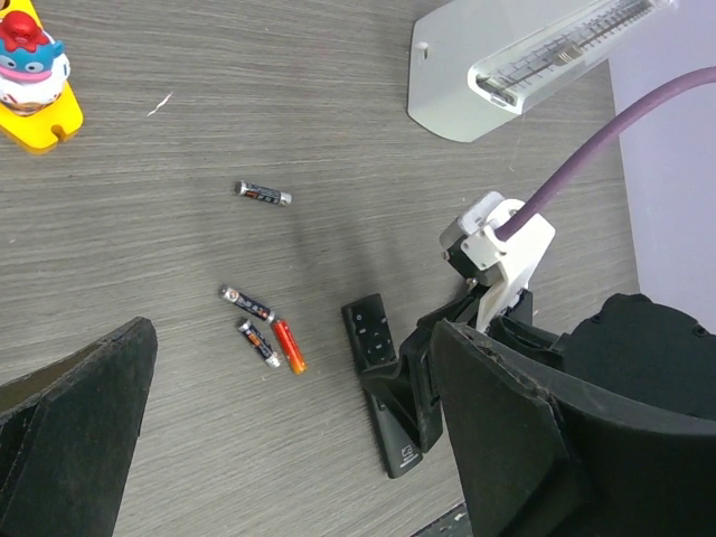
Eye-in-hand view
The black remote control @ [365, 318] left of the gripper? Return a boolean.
False
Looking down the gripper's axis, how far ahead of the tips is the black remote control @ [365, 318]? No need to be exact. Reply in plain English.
For the fingertips to be even with the black remote control @ [365, 318], the arm must advance 14 centimetres.
